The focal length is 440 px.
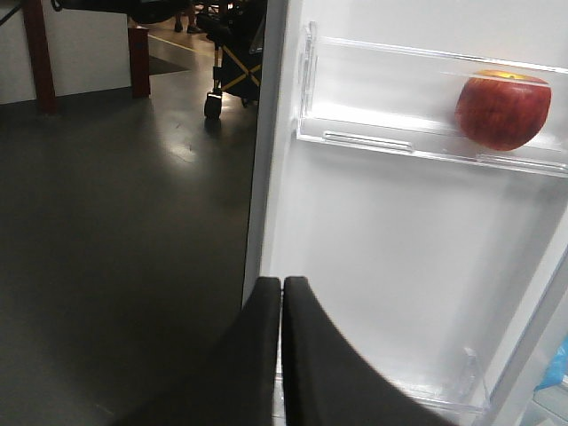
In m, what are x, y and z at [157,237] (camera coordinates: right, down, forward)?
(-0.605, 0.178, 2.120)

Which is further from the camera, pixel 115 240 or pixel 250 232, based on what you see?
pixel 115 240

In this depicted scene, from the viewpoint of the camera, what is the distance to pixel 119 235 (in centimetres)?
210.2

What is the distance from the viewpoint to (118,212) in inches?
89.22

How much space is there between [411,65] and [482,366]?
392 mm

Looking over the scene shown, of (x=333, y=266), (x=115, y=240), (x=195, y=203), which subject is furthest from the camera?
(x=195, y=203)

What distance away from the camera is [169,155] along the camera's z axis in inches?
114.61

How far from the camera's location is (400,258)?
0.521 meters

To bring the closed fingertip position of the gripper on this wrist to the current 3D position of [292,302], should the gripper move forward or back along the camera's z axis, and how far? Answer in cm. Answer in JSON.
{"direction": "back", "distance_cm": 2.0}

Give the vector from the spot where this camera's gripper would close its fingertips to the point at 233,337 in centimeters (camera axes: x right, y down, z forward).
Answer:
(-1.0, -0.3, -3.4)

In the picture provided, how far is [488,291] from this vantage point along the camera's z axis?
0.532 meters

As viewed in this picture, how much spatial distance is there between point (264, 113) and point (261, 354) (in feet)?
1.224

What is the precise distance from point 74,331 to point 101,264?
0.384m

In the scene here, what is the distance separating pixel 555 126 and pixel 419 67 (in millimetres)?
141

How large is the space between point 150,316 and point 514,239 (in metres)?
1.461

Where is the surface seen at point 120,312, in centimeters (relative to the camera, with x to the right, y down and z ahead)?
(-61.7, 42.4, 167.8)

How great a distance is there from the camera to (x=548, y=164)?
394mm

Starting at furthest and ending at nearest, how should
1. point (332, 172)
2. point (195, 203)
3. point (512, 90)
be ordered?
point (195, 203) > point (332, 172) > point (512, 90)

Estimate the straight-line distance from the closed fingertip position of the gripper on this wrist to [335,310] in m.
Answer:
0.466

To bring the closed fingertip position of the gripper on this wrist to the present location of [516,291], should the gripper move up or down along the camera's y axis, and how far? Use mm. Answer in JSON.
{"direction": "down", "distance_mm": 73}

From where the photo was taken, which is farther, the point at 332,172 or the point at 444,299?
the point at 444,299

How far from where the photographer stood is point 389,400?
66mm

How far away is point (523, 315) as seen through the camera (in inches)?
19.90

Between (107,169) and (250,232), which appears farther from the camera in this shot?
(107,169)

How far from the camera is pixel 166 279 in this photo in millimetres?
1870

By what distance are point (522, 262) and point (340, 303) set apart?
0.701ft

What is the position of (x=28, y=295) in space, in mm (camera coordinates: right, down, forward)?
(-978, 366, 1712)
